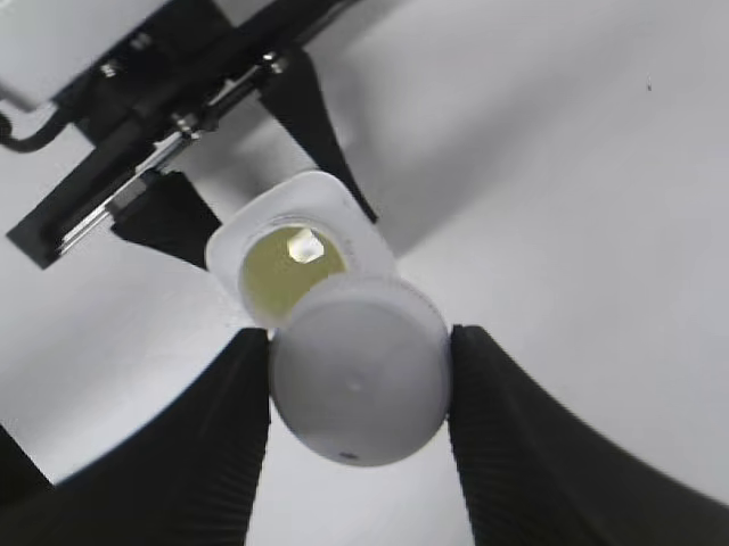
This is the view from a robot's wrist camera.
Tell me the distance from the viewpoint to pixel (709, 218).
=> 10.9 in
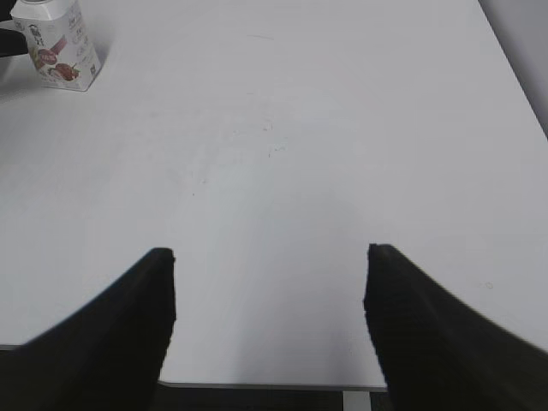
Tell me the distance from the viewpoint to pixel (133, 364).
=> 3.5 in
